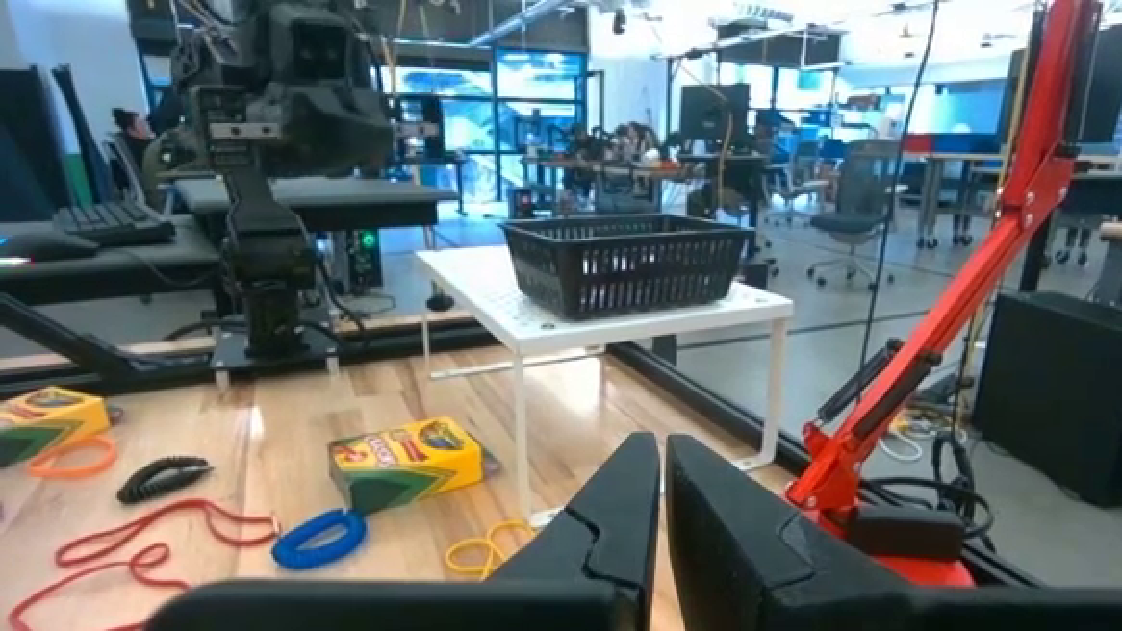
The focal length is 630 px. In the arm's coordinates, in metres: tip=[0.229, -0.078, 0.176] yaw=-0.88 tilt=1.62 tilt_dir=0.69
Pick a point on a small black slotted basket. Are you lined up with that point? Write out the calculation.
Small black slotted basket: pixel (601, 266)
Spot straight below the gripper: below the image
Gap right in the image ≈ -0.018 m
Gap up in the image ≈ 0.282 m
Image right, in the arm's axes = (cos(yaw), sin(yaw)) = (cos(-0.88), sin(-0.88)) = (0.637, -0.771)
Image up, in the arm's axes = (-sin(yaw), cos(yaw)) = (0.771, 0.637)
Move = gap right × image right + gap up × image up = -0.018 × (0.637, -0.771) + 0.282 × (0.771, 0.637) = (0.206, 0.194) m
Goal = tip + move = (0.229, -0.078) + (0.206, 0.194) = (0.435, 0.116) m
Distance to move = √(0.206² + 0.194²) = 0.283 m
Lined up (within 0.02 m)? 0.283 ≥ 0.02, so no
